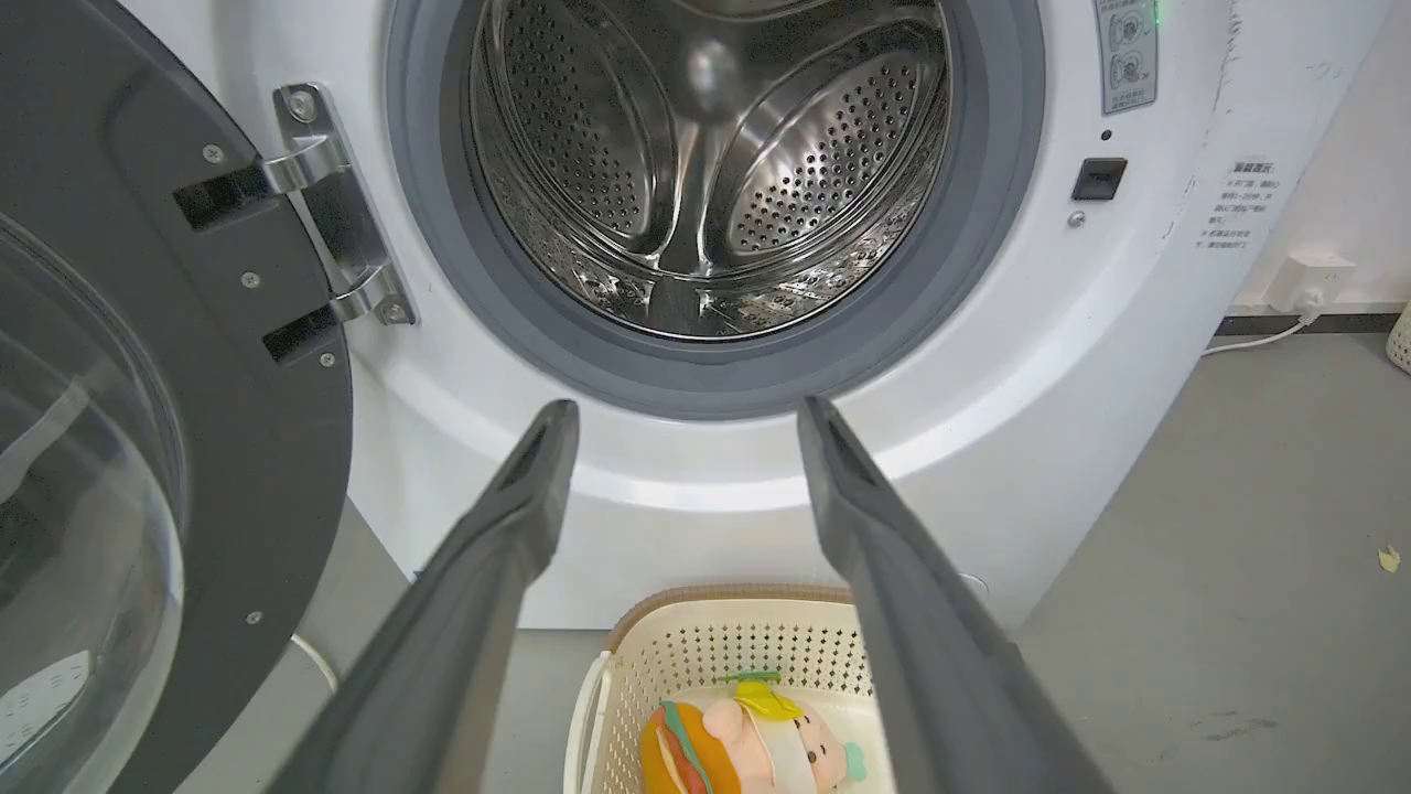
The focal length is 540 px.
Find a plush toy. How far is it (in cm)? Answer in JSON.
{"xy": [752, 748], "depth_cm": 42.9}
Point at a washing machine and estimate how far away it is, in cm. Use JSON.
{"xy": [389, 218], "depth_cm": 31.0}
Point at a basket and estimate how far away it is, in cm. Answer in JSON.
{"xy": [698, 635], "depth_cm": 48.6}
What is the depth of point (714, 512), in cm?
42.9
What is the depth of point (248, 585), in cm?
29.2
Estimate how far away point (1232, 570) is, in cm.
59.9
